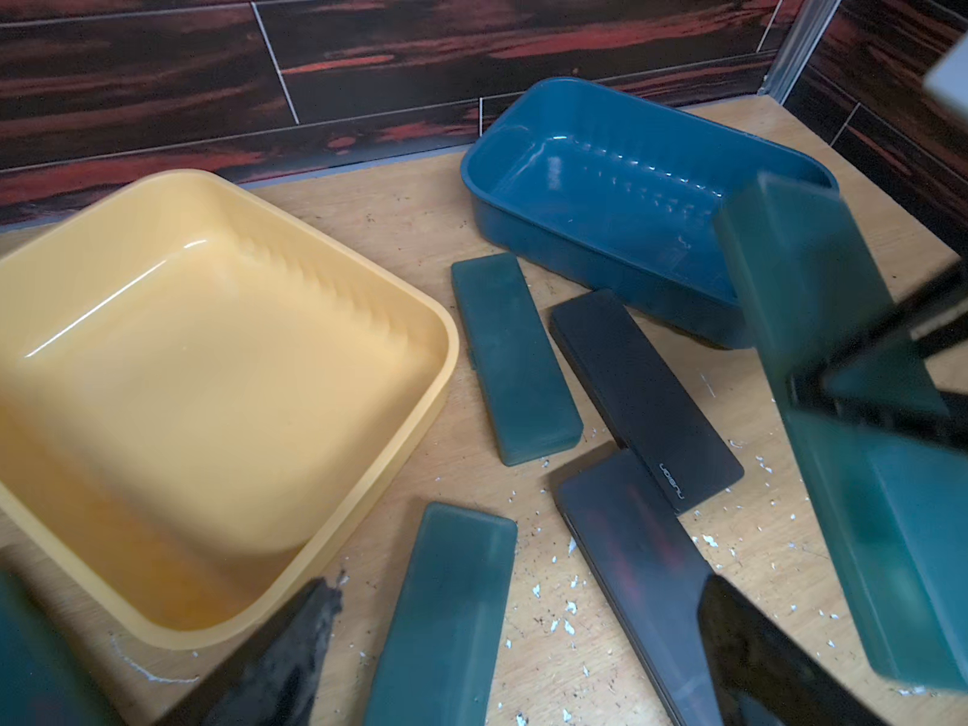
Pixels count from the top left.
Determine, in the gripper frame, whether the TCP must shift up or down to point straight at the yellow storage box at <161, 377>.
down
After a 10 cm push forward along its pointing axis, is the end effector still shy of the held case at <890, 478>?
Nope
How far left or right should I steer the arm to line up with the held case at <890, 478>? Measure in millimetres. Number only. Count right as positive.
+133
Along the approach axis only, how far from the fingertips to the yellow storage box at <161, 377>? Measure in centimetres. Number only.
23.4
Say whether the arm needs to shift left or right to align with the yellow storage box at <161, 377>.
left
